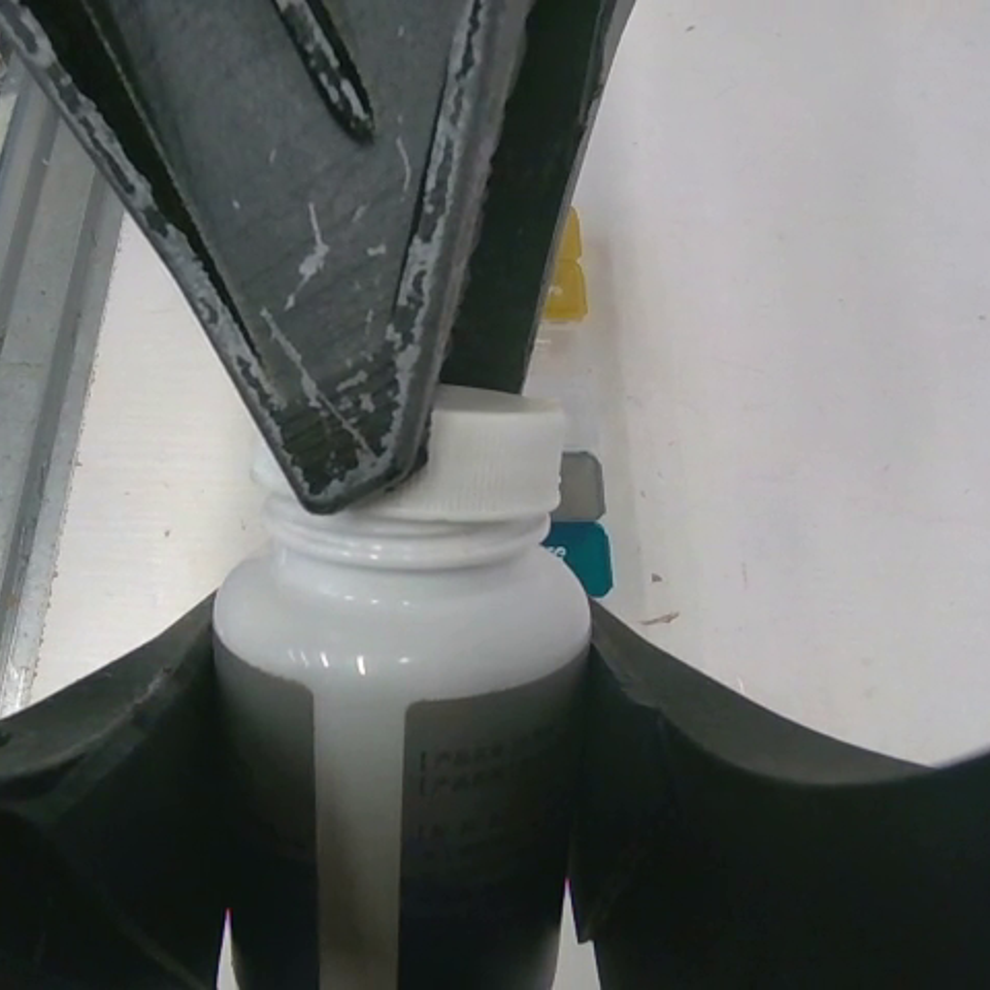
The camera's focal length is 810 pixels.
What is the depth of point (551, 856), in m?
0.104
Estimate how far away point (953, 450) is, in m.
0.341
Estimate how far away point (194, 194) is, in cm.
7.9
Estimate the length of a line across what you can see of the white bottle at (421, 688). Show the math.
Physical size ≈ 4.4 cm
Edge pixels: (221, 688), (578, 688)
Size in pixels = 578 − 221 = 357 px
